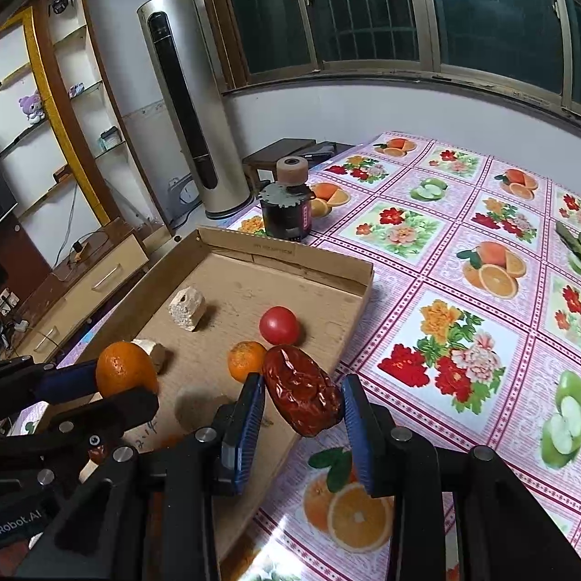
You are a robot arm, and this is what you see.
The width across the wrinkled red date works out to 25 millimetres.
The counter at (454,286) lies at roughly 243 millimetres from the camera.
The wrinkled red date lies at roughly 108 millimetres from the camera.
